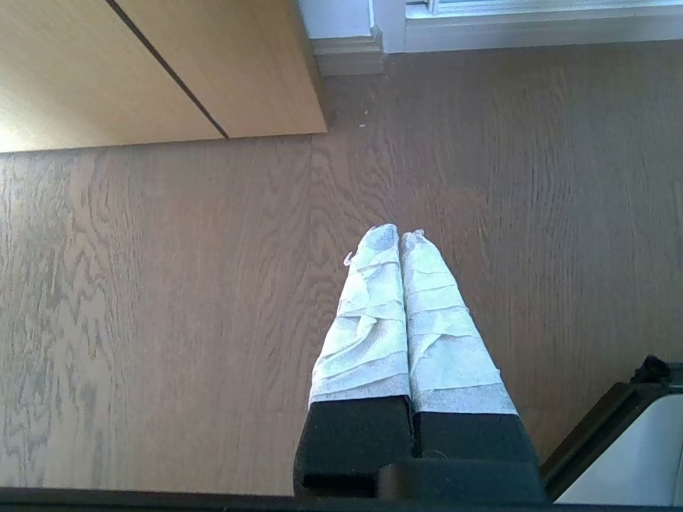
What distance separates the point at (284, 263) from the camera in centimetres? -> 71.4 cm
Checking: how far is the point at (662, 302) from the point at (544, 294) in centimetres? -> 16.6 cm
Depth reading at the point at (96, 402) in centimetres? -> 70.6 cm
